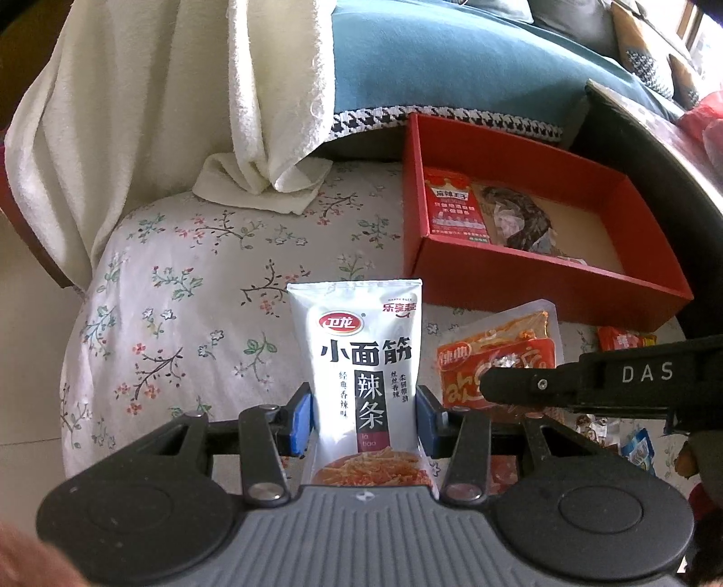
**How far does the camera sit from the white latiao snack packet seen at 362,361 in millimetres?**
~148 mm

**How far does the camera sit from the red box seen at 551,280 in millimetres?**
~210 mm

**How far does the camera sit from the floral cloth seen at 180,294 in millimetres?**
~231 mm

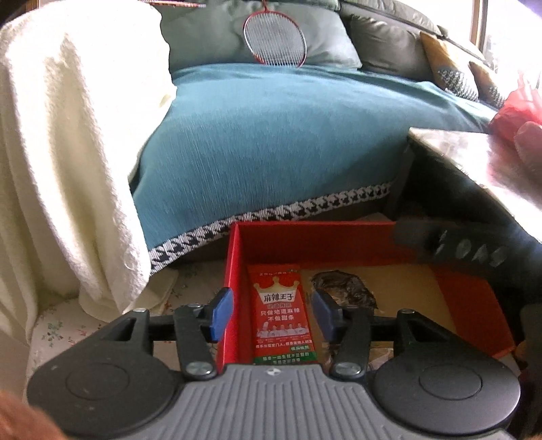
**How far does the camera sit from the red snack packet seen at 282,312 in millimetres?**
~251 mm

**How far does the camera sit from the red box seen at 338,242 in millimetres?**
~282 mm

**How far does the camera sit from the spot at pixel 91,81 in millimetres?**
~125 mm

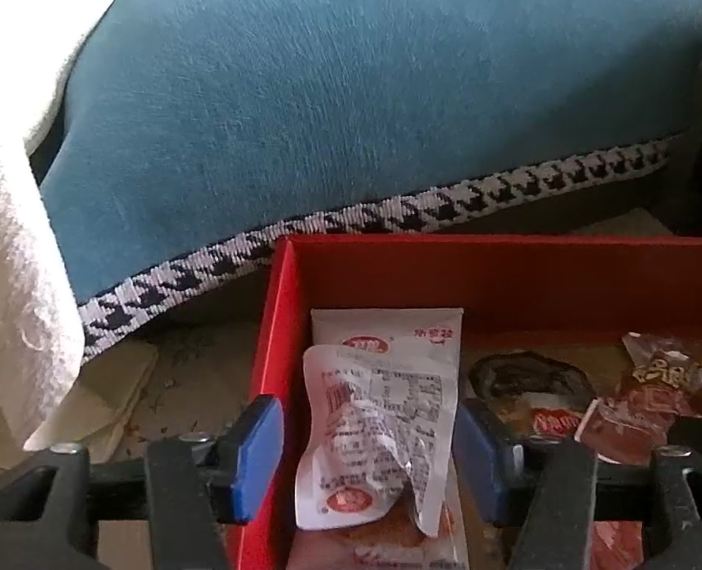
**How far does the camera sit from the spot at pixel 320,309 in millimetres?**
~285 mm

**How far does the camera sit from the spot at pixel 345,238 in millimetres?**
~260 mm

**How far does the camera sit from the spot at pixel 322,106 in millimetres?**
~234 mm

